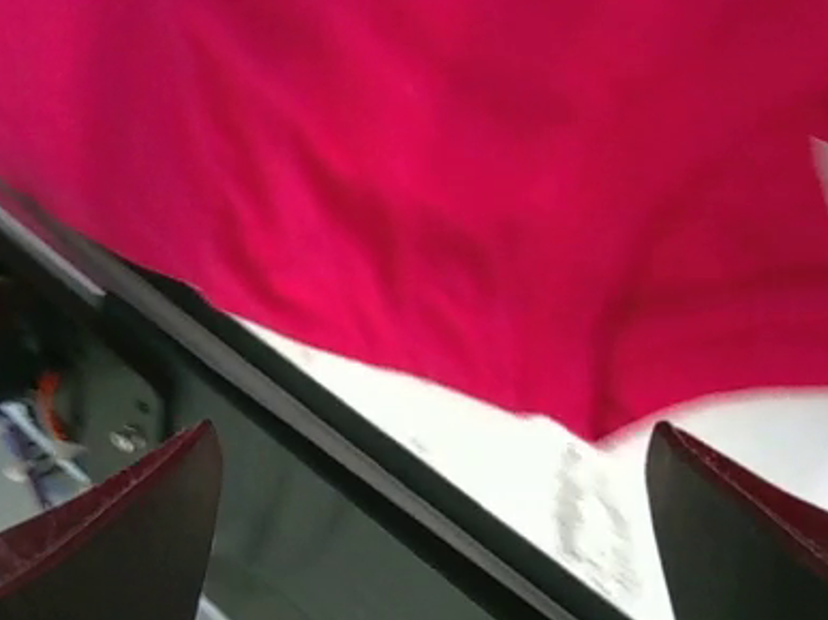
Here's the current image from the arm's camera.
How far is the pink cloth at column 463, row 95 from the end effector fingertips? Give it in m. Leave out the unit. 0.093
